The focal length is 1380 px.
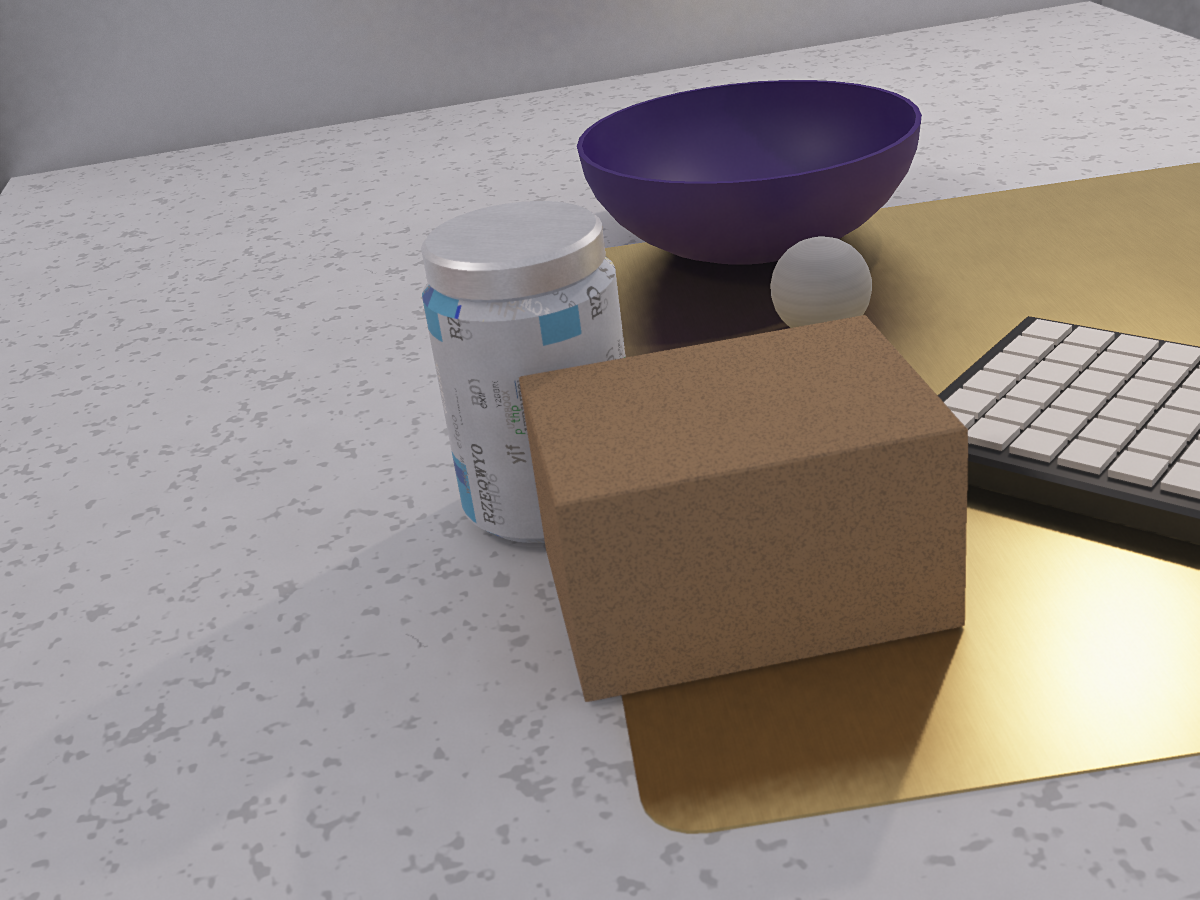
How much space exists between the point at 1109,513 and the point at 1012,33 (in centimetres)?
75.4

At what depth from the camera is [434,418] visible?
0.645 m

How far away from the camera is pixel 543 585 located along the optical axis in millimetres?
514

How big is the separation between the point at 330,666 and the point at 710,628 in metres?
0.138

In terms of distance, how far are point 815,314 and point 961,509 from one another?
22.3cm

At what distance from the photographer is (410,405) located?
66.0cm

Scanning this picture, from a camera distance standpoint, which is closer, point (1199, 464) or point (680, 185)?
point (1199, 464)

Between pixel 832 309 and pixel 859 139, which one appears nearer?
pixel 832 309

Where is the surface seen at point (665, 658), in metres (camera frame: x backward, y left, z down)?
(-0.446, -0.021, 0.067)

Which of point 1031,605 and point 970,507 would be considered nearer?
point 1031,605

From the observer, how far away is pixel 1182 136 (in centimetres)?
87.0

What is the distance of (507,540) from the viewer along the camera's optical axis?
0.544 m

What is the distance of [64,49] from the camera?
1070 mm

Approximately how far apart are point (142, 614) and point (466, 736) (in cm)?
15.9

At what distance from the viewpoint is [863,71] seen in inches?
42.97

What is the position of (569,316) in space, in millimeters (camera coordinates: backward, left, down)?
(-490, 11, -47)

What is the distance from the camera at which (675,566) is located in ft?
1.410
